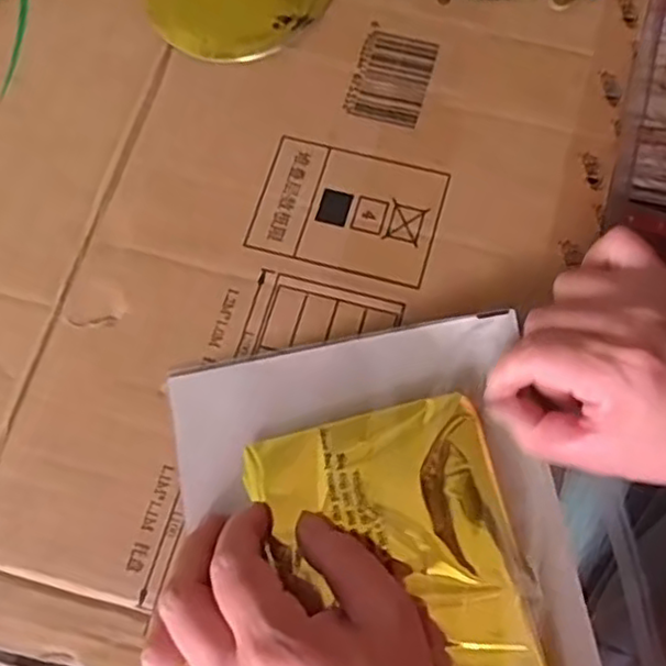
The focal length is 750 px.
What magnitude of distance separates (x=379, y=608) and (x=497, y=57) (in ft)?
0.955

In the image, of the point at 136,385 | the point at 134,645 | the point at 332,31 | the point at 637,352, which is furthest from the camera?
the point at 332,31

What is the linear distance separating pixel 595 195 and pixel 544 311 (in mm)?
94

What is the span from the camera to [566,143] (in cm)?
38.1

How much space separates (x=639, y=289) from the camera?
297mm

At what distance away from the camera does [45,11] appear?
44.6cm

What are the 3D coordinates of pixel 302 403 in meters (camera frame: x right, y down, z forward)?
(-0.012, 0.033, 0.352)

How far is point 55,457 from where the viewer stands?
14.12 inches

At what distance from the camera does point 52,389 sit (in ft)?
1.212

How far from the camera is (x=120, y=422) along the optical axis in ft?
1.179

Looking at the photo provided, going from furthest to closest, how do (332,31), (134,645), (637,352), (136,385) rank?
(332,31)
(136,385)
(134,645)
(637,352)

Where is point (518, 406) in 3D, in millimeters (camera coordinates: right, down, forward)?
(81, 32, 317)

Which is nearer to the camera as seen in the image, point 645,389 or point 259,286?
point 645,389

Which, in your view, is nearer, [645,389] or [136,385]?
[645,389]

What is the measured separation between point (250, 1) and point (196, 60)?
4.5cm

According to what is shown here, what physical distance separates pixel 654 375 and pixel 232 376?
18.8cm

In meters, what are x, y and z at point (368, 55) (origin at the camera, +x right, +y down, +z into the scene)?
(0.022, -0.151, 0.409)

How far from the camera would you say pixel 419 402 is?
0.334 metres

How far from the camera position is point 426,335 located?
0.348m

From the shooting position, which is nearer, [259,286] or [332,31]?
[259,286]

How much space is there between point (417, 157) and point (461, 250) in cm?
5.6

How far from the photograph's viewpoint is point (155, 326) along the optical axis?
0.372m

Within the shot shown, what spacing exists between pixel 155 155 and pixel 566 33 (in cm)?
23.1
